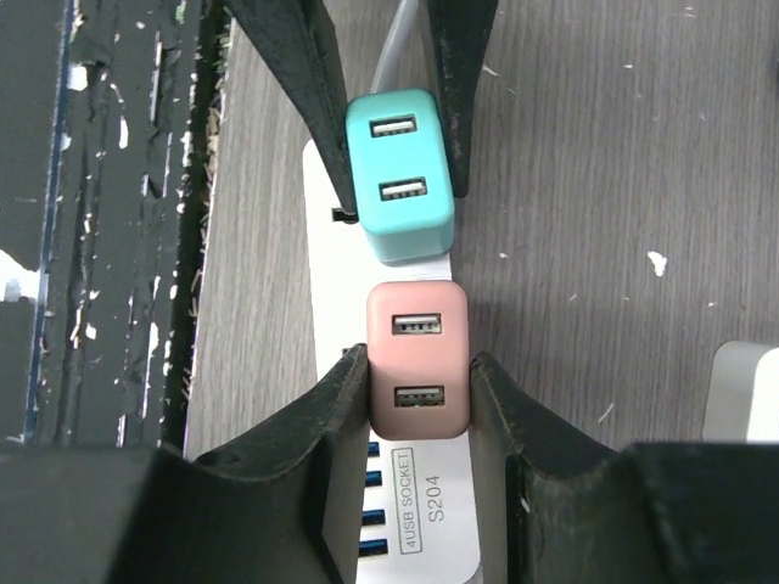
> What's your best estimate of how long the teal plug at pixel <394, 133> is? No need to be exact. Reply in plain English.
Around 5 cm long.
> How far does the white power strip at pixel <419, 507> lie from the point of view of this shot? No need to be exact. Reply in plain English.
18 cm, roughly.
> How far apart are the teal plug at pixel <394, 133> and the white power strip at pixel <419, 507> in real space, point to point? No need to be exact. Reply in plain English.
~12 cm
